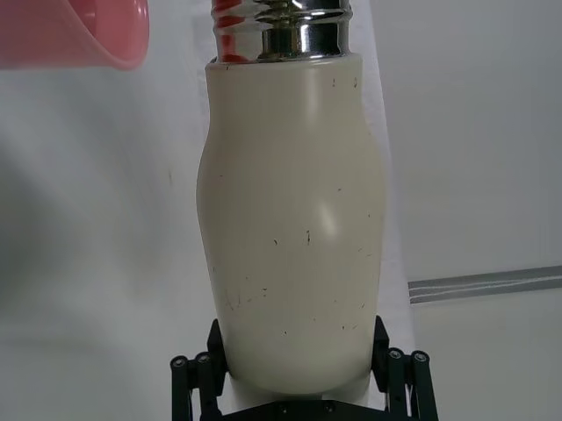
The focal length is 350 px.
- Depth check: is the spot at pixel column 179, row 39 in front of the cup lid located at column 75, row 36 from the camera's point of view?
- No
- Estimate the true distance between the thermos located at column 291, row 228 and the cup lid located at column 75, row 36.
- About 7.6 cm
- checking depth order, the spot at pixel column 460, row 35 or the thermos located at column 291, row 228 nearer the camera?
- The thermos located at column 291, row 228
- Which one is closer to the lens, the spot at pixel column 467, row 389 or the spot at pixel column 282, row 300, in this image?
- The spot at pixel column 282, row 300
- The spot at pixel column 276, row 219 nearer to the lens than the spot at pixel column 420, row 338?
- Yes
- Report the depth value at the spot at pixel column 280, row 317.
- About 12.7 cm
